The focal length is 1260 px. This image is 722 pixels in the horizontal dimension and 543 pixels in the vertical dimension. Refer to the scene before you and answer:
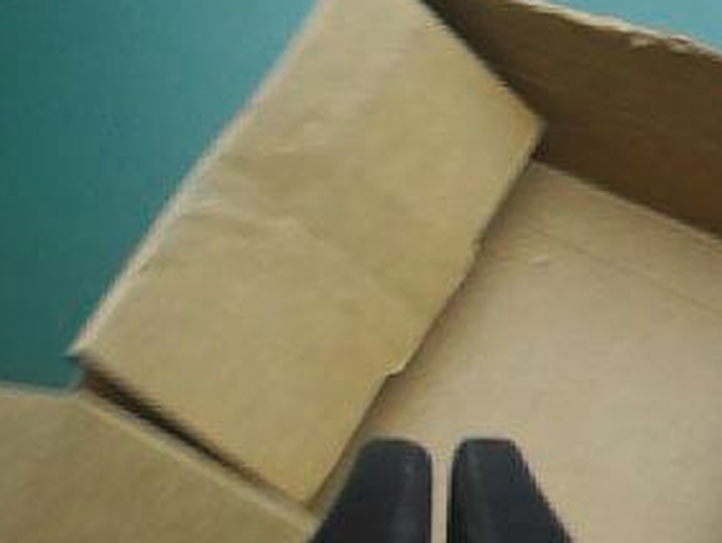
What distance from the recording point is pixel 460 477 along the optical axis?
11.0 cm

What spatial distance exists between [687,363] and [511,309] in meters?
0.071

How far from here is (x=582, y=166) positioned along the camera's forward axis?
509 mm

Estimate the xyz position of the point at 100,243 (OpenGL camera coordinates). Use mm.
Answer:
(-109, 12, -534)

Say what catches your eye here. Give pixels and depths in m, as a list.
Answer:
- box (656,325): 0.492 m

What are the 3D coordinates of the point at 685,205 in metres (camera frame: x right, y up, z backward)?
(0.129, 0.026, -0.494)

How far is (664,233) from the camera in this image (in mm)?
507

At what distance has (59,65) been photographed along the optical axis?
575 millimetres

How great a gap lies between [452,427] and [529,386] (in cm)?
3.4

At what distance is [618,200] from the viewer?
1.690 ft

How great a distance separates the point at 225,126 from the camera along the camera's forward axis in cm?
55.1

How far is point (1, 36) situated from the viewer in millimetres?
584

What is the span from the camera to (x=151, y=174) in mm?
545
